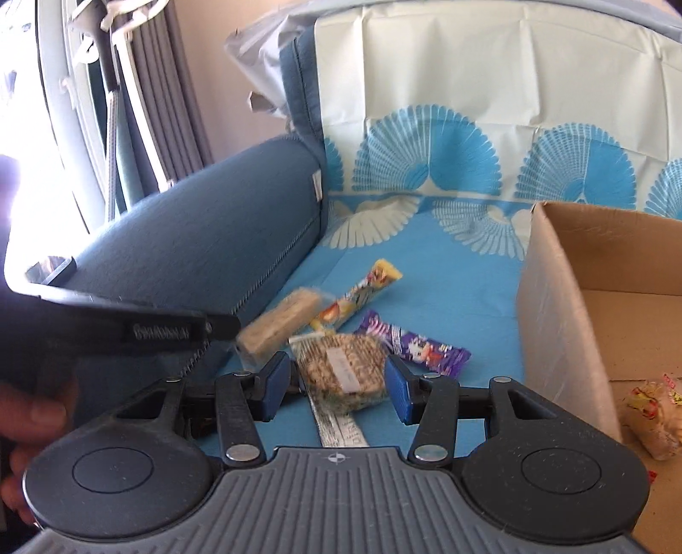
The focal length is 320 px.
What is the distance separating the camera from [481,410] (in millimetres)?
83

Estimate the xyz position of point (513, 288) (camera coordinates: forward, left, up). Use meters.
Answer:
(0.358, -0.220, -0.003)

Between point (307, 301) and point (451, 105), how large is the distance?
41.2 centimetres

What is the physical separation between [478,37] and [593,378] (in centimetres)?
56.3

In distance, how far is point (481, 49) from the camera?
15.59 inches

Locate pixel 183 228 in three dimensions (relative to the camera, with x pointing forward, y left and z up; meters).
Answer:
(0.307, 0.164, 0.062)

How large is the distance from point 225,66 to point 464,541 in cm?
99.8

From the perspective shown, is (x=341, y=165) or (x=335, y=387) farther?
(x=341, y=165)

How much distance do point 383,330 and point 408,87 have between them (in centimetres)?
42.3

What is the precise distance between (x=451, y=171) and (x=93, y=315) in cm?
53.9

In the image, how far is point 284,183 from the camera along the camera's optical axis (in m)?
0.456

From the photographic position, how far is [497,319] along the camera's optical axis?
325 millimetres

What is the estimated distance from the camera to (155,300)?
0.253 metres

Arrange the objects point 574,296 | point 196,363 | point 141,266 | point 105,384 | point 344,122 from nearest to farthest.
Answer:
point 574,296 → point 105,384 → point 141,266 → point 196,363 → point 344,122

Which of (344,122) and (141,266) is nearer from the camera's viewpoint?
(141,266)

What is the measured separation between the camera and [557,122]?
0.397m

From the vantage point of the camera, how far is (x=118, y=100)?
1.597 ft

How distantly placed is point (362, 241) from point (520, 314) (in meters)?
0.274

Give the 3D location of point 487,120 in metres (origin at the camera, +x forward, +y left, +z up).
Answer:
(0.450, -0.256, 0.284)

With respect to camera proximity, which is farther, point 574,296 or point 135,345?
point 574,296

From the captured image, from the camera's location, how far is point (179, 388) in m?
0.082

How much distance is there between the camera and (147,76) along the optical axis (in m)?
0.598

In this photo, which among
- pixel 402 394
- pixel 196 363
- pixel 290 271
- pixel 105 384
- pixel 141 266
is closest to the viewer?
pixel 402 394
